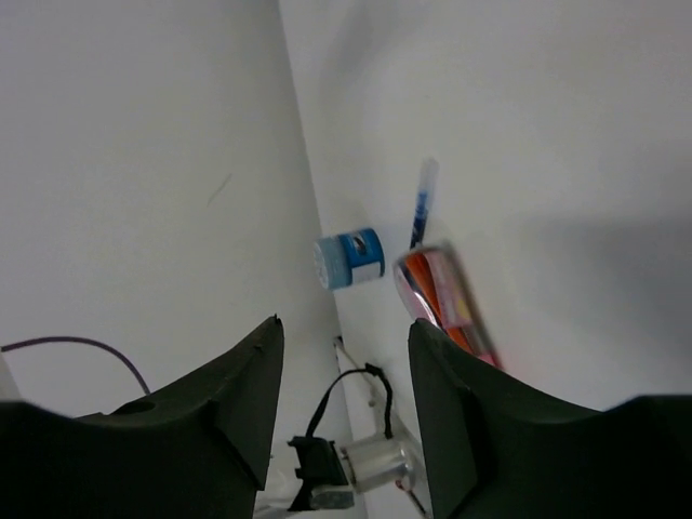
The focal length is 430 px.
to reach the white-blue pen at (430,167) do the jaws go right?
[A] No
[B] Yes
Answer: B
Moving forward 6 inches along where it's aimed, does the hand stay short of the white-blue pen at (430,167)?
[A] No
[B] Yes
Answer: B
